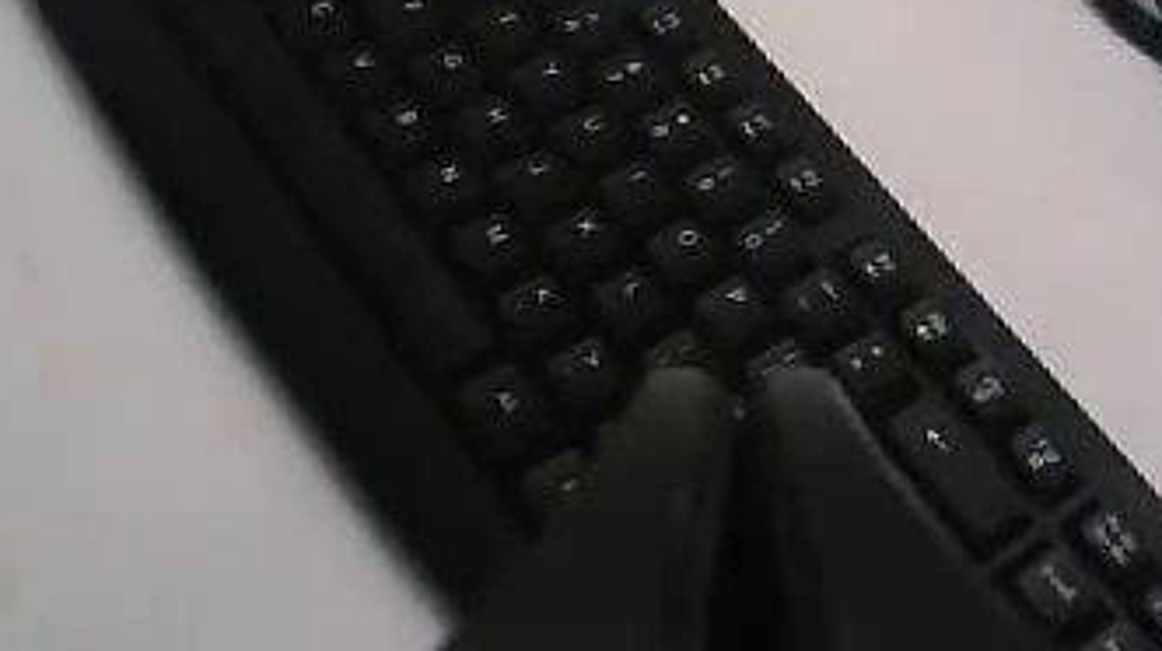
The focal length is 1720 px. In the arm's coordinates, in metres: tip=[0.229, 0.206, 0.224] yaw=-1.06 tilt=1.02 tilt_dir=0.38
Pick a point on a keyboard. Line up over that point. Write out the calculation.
Keyboard: at (474, 155)
Where the gripper would land: below the picture
Error right in the picture: about -0.005 m
Error up in the picture: about 0.190 m
Picture right, in the arm's axes = (cos(yaw), sin(yaw)) = (cos(-1.06), sin(-1.06)) = (0.489, -0.872)
Picture up, in the arm's axes = (-sin(yaw), cos(yaw)) = (0.872, 0.489)
Move = error right * picture right + error up * picture up = -0.005 * (0.489, -0.872) + 0.190 * (0.872, 0.489) = (0.163, 0.097) m
Target = tip + move = (0.229, 0.206) + (0.163, 0.097) = (0.392, 0.303) m
Length of the move = sqrt(0.163^2 + 0.097^2) = 0.190 m
Lined up before the move (within 0.02 m)? 0.190 >= 0.02, so no
